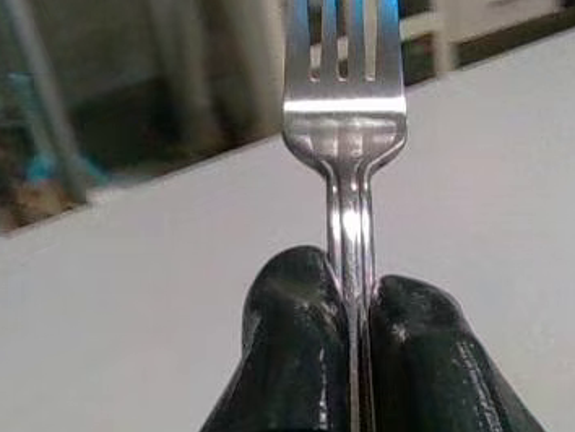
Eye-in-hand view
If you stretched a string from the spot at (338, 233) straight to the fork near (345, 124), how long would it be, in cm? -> 2.8 cm
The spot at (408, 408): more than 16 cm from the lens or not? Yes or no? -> no
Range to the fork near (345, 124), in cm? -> 13.2 cm
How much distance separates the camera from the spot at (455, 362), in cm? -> 6.8 cm
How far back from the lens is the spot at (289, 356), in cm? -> 7.1 cm
